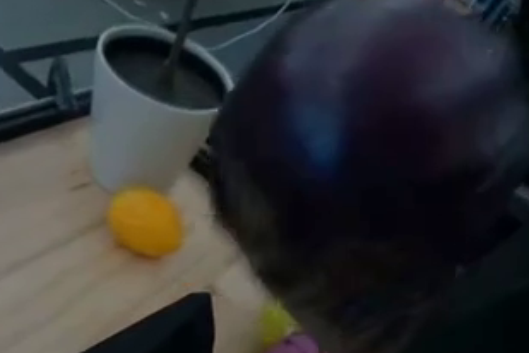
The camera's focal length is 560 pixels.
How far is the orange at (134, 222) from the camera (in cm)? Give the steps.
True span ≈ 6.6 cm
Endpoints: (108, 222), (180, 222)
Apparent span = 180 − 108 = 72 px
Depth = focal length × true span ÷ apparent span = 560 × 6.6 ÷ 72 = 51.3 cm
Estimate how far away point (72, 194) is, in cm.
54.6
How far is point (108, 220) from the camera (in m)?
0.528
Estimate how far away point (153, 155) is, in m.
0.534
